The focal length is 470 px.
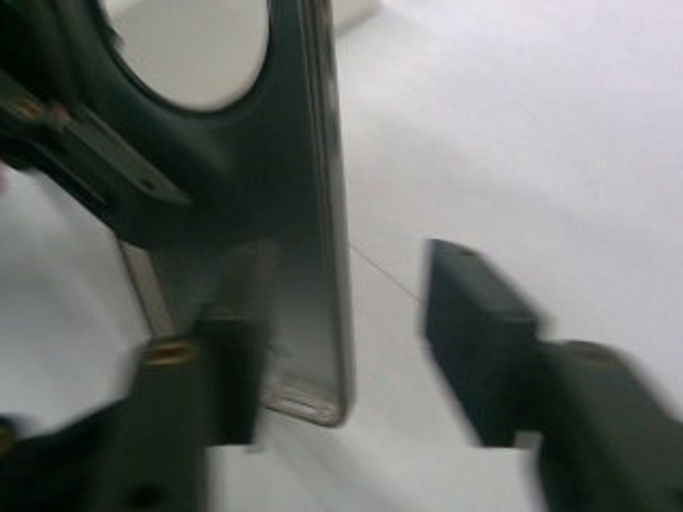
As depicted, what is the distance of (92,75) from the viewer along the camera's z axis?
148mm

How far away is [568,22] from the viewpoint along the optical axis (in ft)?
1.083

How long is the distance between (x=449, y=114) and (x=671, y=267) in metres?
0.146

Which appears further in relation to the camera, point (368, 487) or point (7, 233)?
point (7, 233)

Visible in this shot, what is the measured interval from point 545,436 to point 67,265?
0.278 metres

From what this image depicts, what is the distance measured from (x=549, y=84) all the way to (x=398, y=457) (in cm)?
24.2

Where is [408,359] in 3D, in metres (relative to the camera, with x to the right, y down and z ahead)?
(0.029, 0.046, 0.209)

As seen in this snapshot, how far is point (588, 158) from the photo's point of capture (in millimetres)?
259

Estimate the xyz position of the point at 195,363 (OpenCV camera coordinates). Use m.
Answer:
(-0.021, 0.016, 0.066)

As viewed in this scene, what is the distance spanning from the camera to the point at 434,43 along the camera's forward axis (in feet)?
1.113

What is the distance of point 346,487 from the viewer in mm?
183

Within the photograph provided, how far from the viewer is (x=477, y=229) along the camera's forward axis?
243 mm

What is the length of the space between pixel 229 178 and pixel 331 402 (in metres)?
0.105

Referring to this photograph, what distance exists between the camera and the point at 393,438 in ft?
0.626

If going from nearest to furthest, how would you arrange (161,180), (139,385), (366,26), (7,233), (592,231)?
1. (139,385)
2. (161,180)
3. (592,231)
4. (7,233)
5. (366,26)

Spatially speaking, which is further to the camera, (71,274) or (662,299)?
(71,274)

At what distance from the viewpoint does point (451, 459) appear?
184mm

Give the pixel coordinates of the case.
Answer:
[299, 214]
